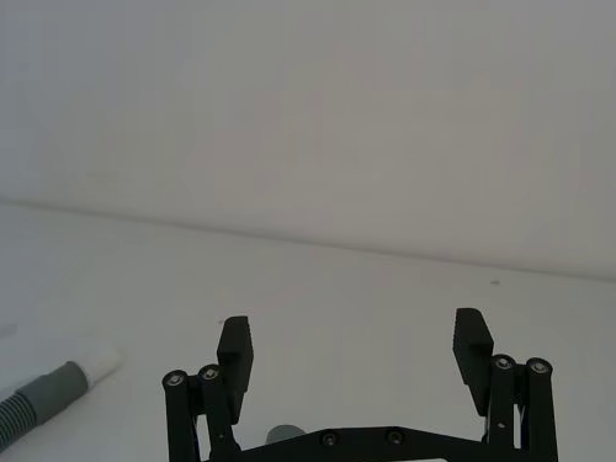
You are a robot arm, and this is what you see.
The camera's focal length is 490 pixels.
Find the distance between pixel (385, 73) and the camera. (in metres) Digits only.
0.468

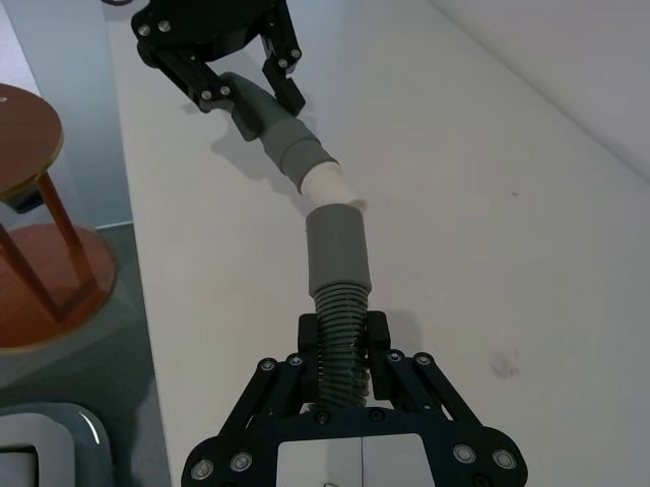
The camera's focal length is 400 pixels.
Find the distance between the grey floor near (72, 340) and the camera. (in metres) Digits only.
1.114

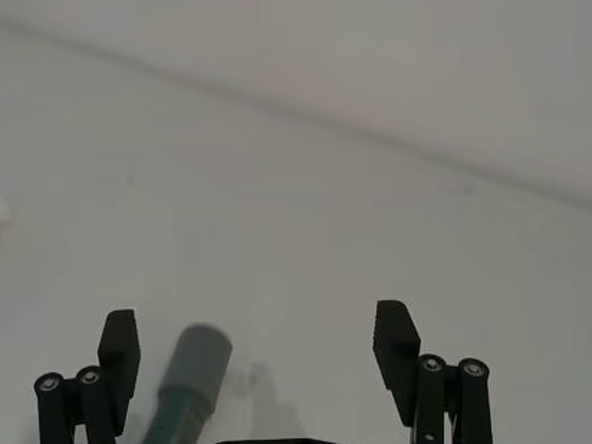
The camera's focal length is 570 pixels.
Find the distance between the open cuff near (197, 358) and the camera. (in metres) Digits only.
0.266

